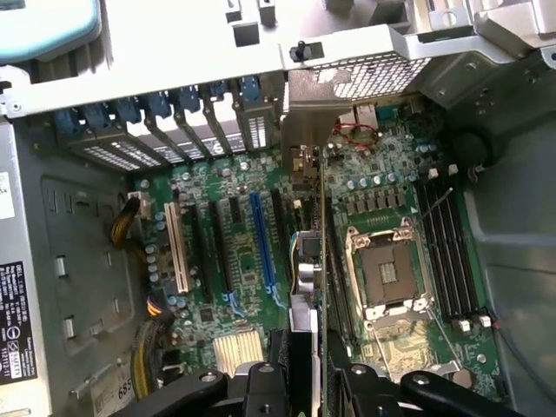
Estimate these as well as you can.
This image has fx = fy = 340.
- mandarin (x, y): not found
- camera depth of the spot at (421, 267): 33.7 cm
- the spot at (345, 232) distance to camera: 33.9 cm
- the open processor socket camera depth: 33.5 cm
